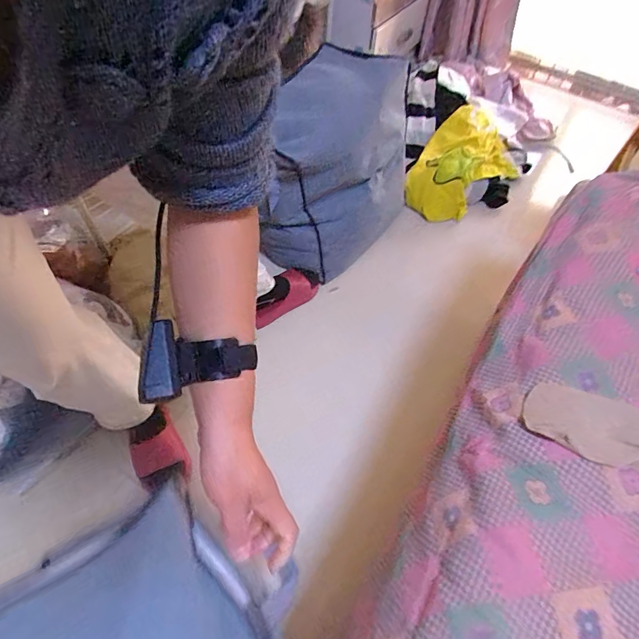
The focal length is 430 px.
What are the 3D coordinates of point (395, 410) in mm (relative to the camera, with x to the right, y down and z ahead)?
(261, 311, 1465)

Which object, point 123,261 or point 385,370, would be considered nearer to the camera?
point 123,261

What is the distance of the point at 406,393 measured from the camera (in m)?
1.473

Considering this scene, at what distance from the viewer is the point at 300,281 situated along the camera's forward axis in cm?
117.3

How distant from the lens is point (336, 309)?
161.5 centimetres

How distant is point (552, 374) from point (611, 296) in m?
0.195

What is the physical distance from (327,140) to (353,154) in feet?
0.247

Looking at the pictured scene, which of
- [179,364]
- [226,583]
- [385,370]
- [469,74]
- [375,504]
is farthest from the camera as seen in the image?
[469,74]

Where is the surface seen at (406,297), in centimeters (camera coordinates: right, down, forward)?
(31.8, -8.0, 155.7)

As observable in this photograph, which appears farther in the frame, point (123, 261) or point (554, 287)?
point (123, 261)

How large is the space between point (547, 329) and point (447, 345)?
34.95 inches

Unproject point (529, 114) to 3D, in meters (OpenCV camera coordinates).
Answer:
(0.747, -0.728, 1.520)

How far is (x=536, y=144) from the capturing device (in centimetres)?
151.9

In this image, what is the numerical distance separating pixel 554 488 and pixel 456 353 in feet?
3.277

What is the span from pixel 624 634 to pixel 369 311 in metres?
1.255

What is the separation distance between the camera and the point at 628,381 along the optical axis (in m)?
0.516

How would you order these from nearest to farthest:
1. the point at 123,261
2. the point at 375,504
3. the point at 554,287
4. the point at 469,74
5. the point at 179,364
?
the point at 179,364 < the point at 554,287 < the point at 123,261 < the point at 375,504 < the point at 469,74

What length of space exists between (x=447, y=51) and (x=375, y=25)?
15.14 inches

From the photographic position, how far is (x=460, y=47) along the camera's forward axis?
1.735 m

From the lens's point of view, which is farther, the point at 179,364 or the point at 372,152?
the point at 372,152

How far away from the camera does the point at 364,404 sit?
1.500 meters

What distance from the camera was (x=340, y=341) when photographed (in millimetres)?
1592

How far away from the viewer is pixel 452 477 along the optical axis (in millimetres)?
514
